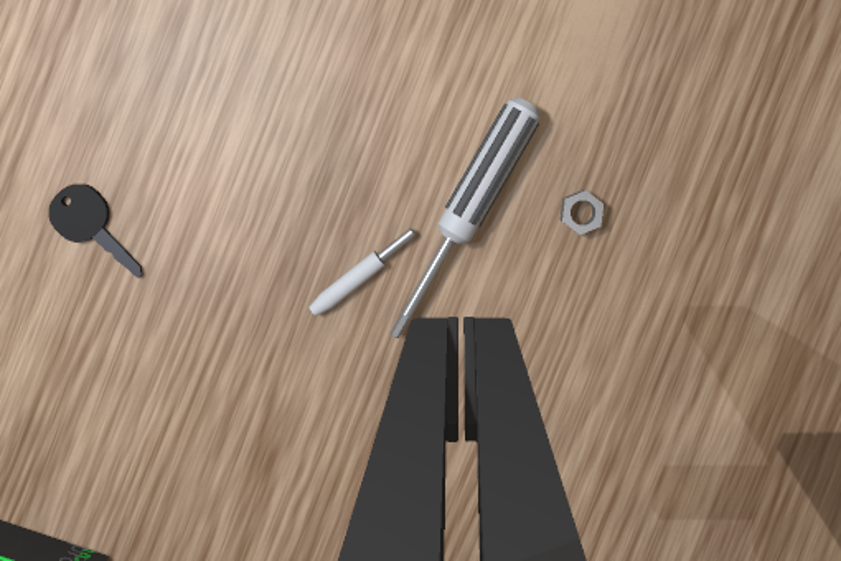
- How far apart are the fingertips and the screwdriver at 479,188?
[A] 33.7 centimetres
[B] 16.5 centimetres
- B
- How far must the fingertips go to be at the key at 88,221?
[A] 23.6 centimetres
[B] 12.8 centimetres
- A
- need to line the fingers up with the plug at 357,276, which way, left or right?
[A] right
[B] left
- B
- how far to strafe and how far to raise or lower to aim at the point at 230,30
[A] 9.7 centimetres right, 0.9 centimetres up
[B] 9.7 centimetres left, 0.9 centimetres up
- B
- distance gripper fingertips→the nut at 594,216?
[A] 10.0 centimetres
[B] 58.9 centimetres
[C] 18.1 centimetres
[D] 32.6 centimetres
- C
- How should I move, left or right, to get my gripper in line with the point at 117,249?
[A] left
[B] right
- A
- how far ahead of the gripper tips is the plug at 357,276 along its axis
[A] 63.3 centimetres
[B] 39.3 centimetres
[C] 15.2 centimetres
[D] 24.5 centimetres
- C
